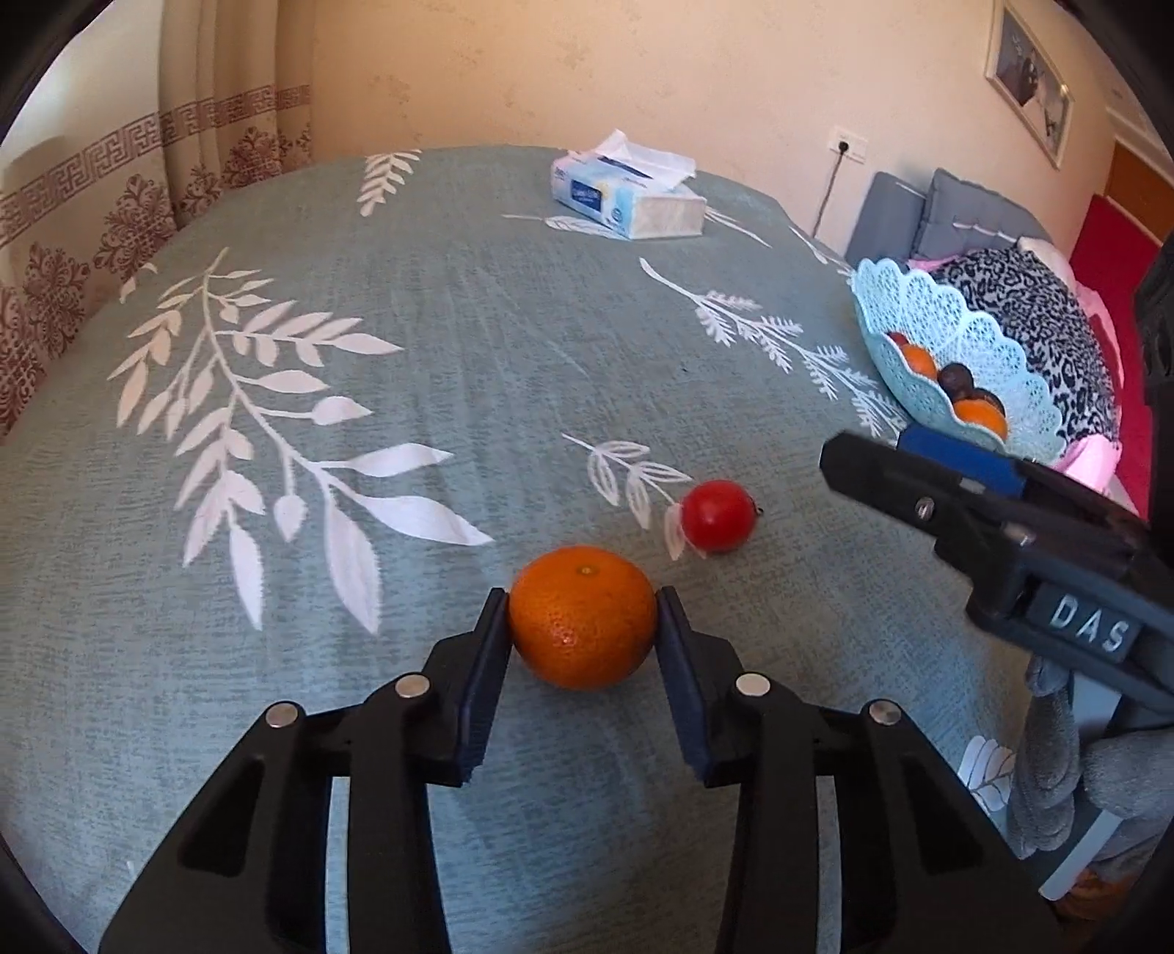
How wide is the orange mandarin where the fingers would close on it? Just about 3.6 cm.
Of the two, the small red fruit and the orange mandarin, which one is farther back? The small red fruit is further away.
Report the depth value at the tissue box. About 30.5 cm.
